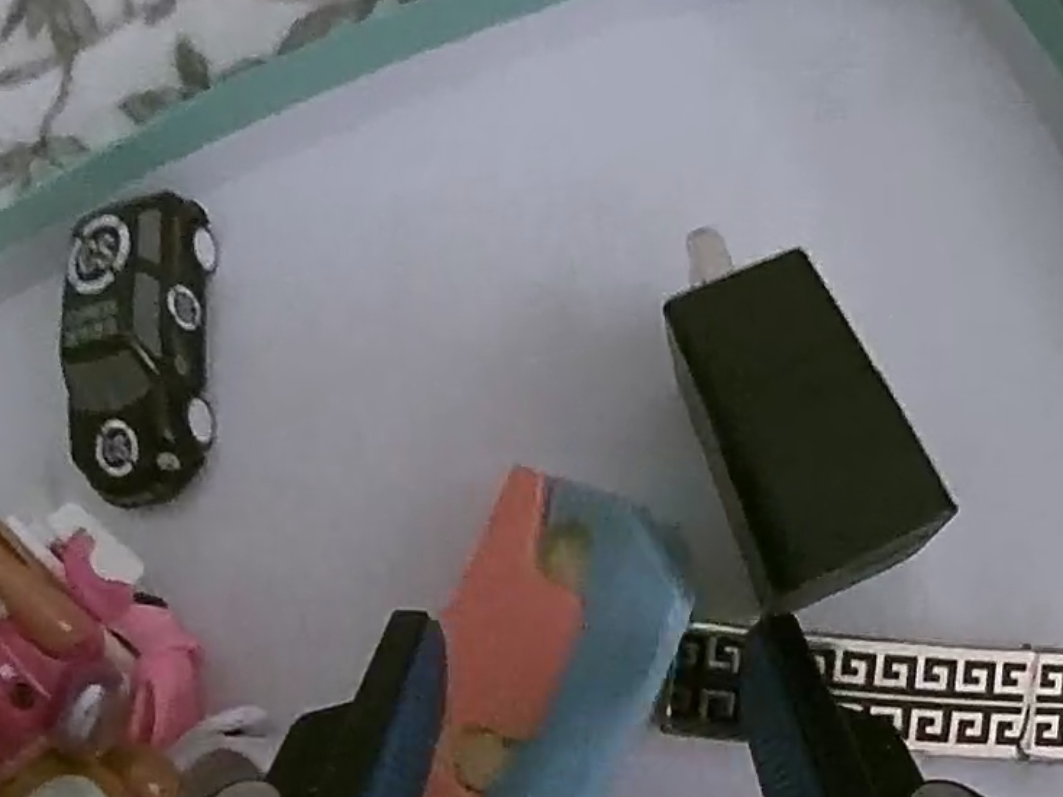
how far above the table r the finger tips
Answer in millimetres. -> 38 mm
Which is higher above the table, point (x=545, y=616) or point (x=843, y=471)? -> Point (x=843, y=471)
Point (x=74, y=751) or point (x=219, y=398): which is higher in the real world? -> Point (x=74, y=751)
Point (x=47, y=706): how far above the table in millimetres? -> 55 mm
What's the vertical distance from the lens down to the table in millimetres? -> 171 mm
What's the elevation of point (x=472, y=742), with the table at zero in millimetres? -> 23 mm
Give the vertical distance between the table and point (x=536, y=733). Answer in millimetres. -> 23 mm
